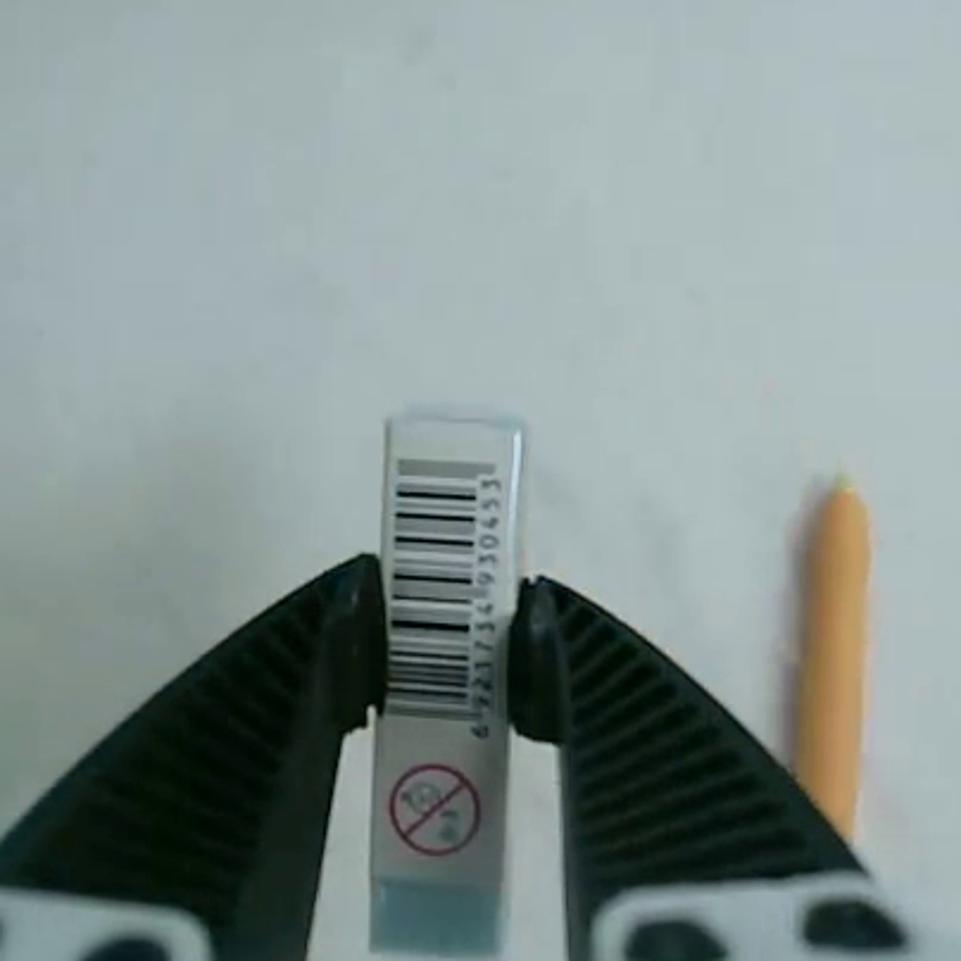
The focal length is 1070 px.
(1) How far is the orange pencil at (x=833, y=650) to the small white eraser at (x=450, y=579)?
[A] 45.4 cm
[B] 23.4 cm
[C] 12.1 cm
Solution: C
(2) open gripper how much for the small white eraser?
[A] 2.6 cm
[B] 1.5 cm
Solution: B
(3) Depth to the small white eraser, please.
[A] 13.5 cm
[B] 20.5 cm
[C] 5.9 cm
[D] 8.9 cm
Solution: A
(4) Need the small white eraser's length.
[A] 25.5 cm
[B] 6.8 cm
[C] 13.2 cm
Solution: B
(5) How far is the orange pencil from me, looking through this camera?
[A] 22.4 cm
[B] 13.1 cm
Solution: A
